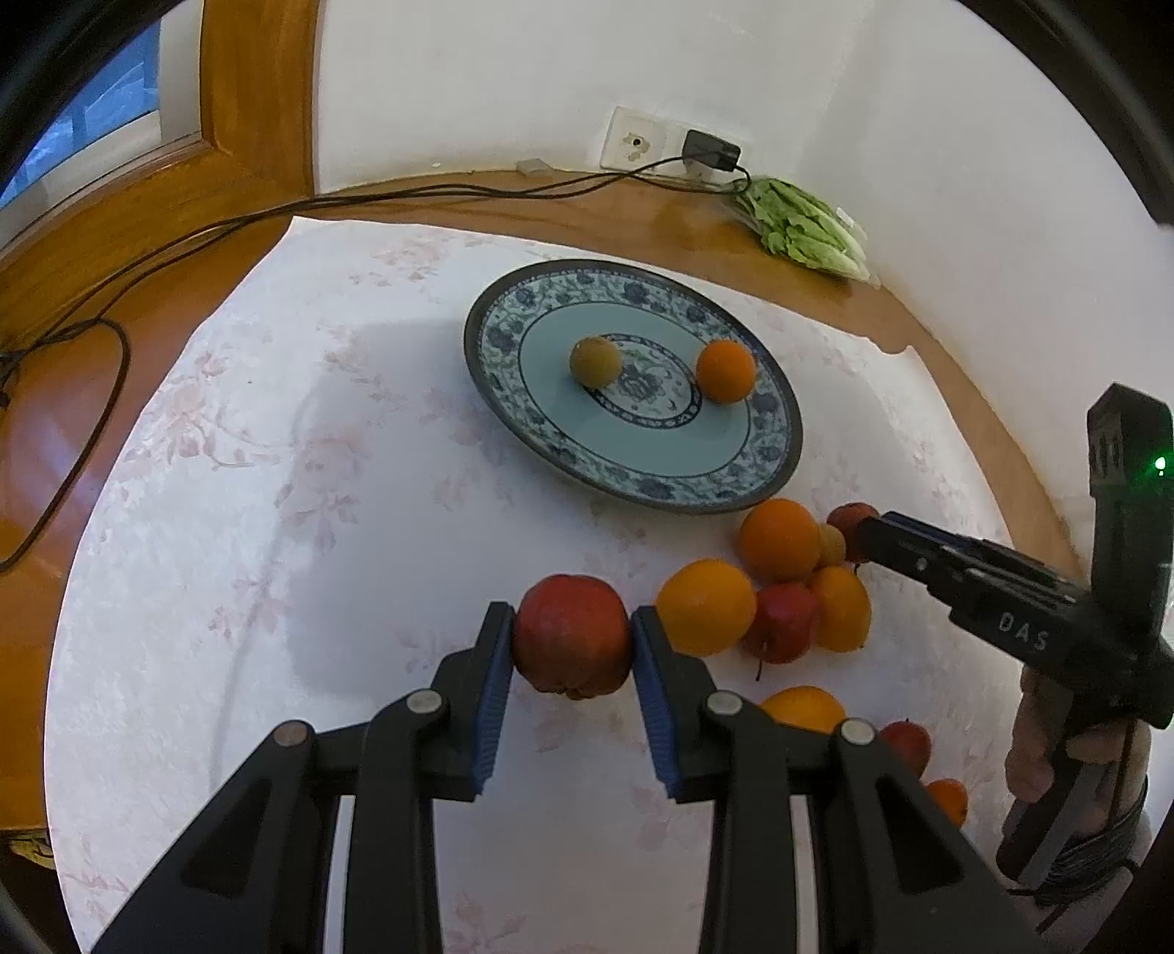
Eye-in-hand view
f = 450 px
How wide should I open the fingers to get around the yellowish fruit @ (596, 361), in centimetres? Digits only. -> 2.4
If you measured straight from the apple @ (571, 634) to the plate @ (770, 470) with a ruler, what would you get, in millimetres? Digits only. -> 140
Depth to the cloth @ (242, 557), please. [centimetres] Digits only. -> 13.1
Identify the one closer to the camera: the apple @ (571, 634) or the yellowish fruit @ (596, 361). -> apple
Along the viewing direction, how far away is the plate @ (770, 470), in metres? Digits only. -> 0.197
